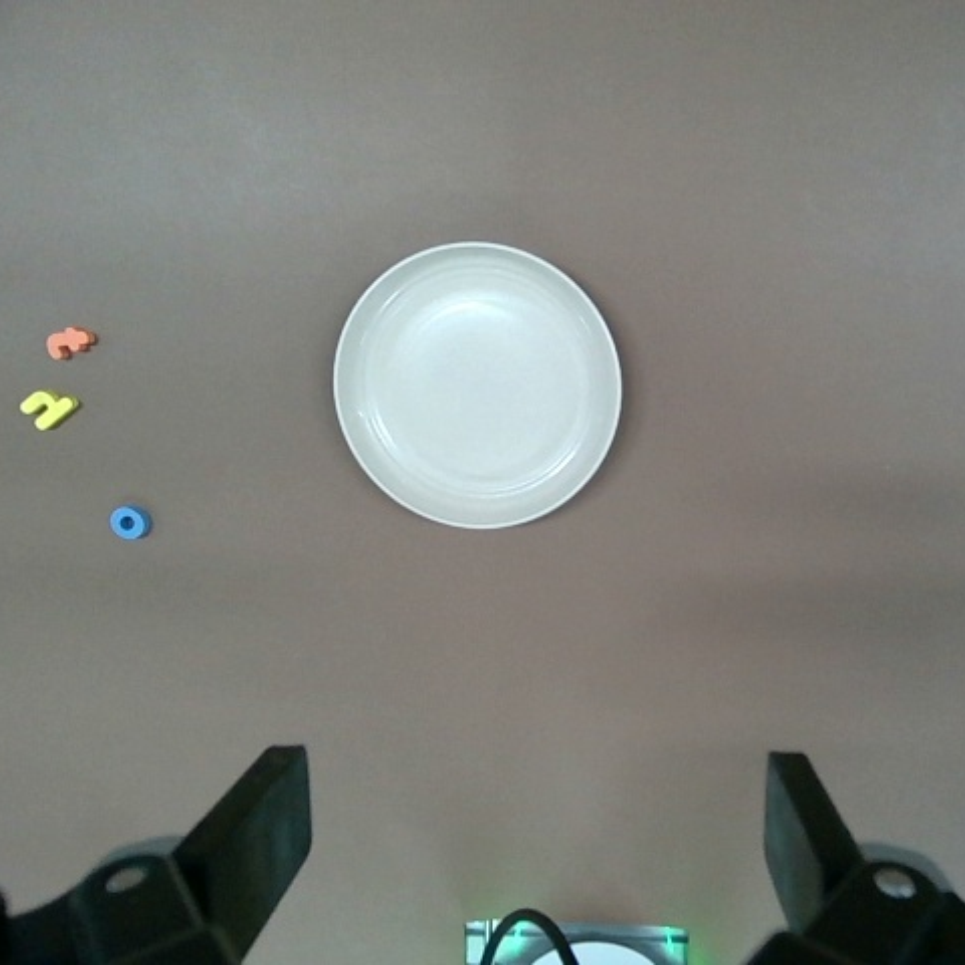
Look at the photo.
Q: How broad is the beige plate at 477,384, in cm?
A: 20.1 centimetres
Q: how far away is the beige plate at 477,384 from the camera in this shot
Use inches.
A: 22.0 inches
